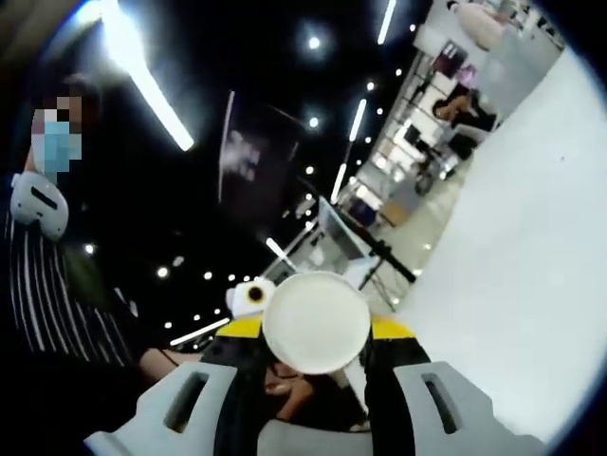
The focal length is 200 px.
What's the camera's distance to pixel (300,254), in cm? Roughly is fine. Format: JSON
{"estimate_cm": 629}
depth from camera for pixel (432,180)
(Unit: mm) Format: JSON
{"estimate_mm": 4826}
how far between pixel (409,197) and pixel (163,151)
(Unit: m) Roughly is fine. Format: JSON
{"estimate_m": 5.36}
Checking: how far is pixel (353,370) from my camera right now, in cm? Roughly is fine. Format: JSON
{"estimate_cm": 44}
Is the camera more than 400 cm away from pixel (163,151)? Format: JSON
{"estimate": false}
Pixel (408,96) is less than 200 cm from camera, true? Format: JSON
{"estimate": false}
